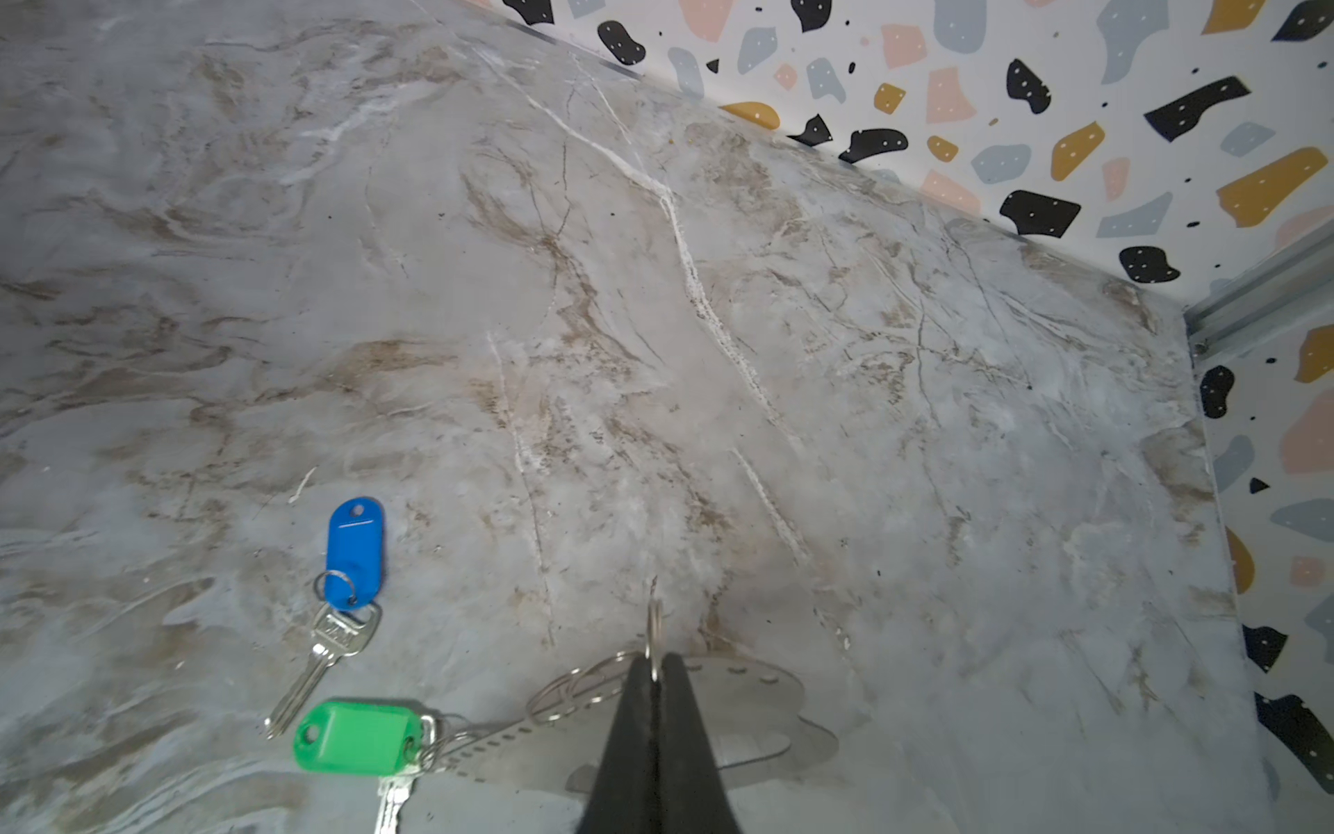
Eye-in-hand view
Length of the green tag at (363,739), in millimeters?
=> approx. 49 mm
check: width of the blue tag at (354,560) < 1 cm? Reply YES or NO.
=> NO
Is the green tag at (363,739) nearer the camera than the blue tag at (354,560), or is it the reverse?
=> the green tag
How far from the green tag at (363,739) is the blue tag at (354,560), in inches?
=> approx. 3 in
